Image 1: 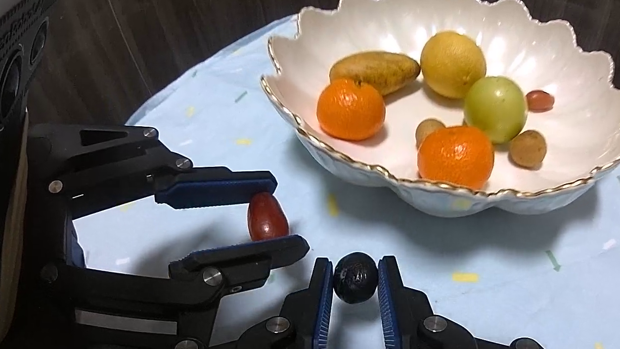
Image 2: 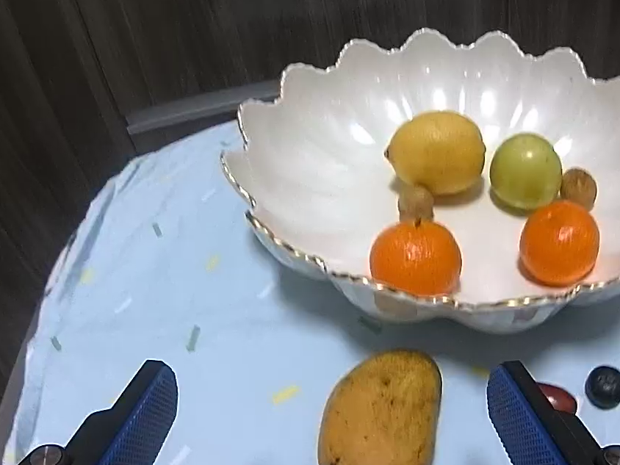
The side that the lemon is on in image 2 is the right.
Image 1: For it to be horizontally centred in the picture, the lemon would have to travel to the left.
